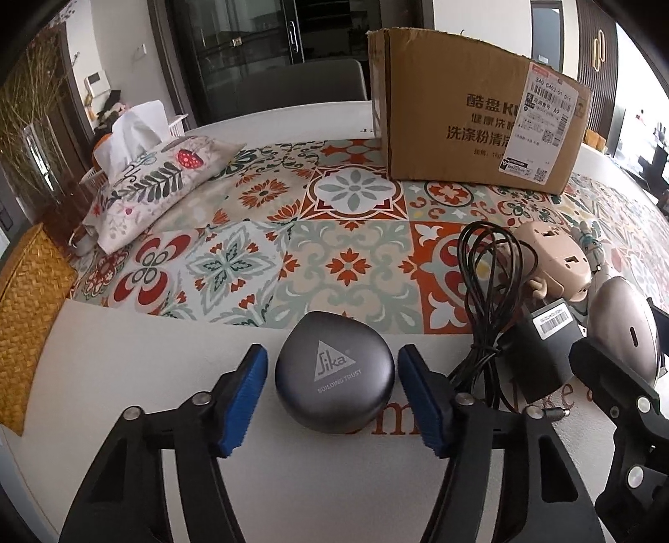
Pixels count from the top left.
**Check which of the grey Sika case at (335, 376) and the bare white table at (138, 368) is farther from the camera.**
The bare white table sits farther back.

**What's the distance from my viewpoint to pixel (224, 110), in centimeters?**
131 centimeters, roughly.

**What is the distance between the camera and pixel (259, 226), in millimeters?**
Around 212 millimeters.

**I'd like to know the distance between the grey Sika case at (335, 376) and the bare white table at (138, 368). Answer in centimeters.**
Just about 15 centimeters.

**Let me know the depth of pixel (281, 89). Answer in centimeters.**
Approximately 54 centimeters.

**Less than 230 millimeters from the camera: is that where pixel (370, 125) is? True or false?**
false

